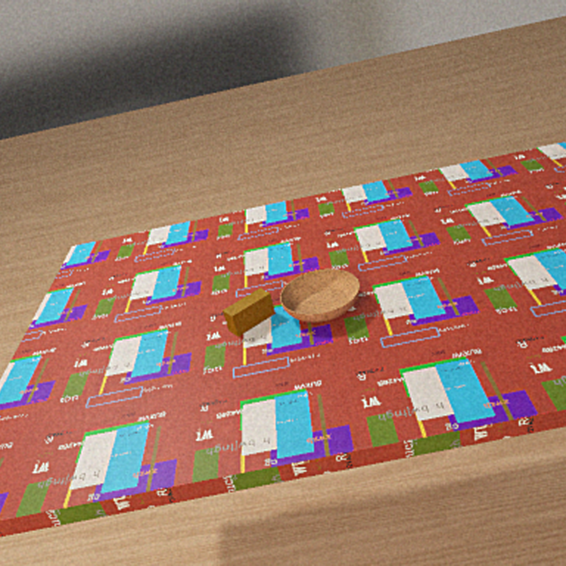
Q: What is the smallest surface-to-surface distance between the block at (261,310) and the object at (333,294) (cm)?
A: 1.4 cm
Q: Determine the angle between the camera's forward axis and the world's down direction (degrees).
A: 59 degrees
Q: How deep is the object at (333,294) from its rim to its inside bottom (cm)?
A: 2.6 cm
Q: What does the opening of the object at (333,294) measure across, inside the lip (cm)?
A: 11.4 cm
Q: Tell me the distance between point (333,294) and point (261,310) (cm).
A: 11.2 cm
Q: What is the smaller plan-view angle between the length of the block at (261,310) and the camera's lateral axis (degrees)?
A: 38 degrees
